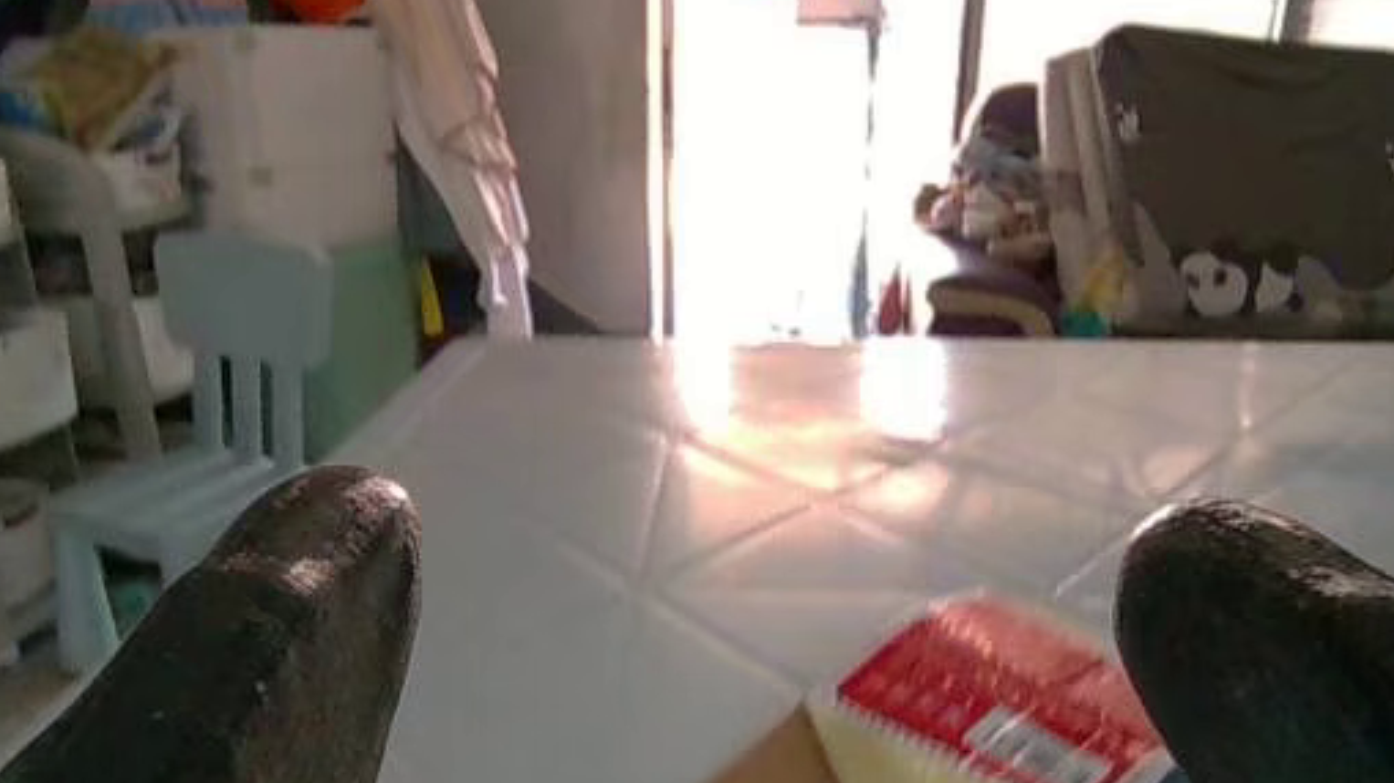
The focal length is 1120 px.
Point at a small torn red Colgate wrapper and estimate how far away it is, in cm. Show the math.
Position in the image: (987, 683)
Edges: (897, 634), (1158, 779)
Size in the image = √((1158 - 897)² + (779 - 634)²) = 299 px
Real size ≈ 8.0 cm
Distance from the camera = focal length · real size / size in the image = 1120 · 8.0 / 299 = 30.0 cm
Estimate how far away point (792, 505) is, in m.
0.485
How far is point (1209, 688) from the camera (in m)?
0.088
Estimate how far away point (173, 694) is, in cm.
6.4
